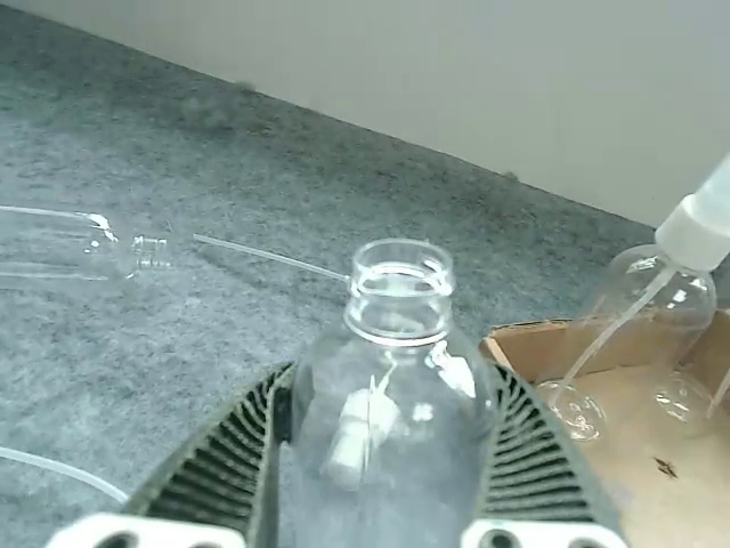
Looking through the camera, point column 656, row 144 is about 386mm away.
Point column 527, row 265 has a depth from the camera of 344mm.
The distance from the camera to point column 71, row 344 is 227mm.
